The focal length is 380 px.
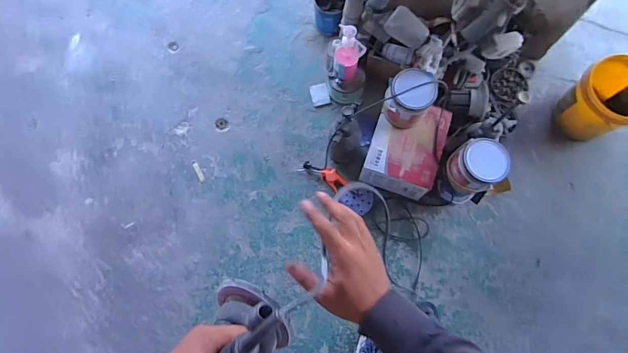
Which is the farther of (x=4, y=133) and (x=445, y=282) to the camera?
(x=4, y=133)

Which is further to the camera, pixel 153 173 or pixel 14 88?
pixel 14 88

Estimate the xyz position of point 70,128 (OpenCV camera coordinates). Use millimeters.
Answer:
(-1042, -205, 1632)

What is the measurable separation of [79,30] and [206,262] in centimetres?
124.2

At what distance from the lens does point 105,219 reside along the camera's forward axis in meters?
1.52

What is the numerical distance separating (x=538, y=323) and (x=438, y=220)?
1.618 feet

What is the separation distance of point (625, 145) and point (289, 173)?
4.336 feet

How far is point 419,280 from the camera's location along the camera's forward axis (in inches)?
55.64

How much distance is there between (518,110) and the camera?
5.120 feet

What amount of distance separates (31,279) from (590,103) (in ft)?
7.23

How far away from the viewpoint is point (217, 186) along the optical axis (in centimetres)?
153.4

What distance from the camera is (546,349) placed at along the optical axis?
1.35 m

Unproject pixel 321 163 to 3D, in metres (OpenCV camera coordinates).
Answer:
(0.030, -0.052, 1.547)

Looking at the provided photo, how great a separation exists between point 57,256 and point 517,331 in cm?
175.7

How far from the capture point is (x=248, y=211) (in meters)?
1.52

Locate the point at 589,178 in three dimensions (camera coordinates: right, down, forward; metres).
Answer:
(1.078, 0.009, 1.493)

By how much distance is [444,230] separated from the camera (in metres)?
1.47

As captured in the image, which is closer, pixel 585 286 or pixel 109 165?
pixel 585 286

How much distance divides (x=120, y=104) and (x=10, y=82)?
0.55m

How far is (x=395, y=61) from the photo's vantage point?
58.50 inches

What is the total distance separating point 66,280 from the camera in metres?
1.47
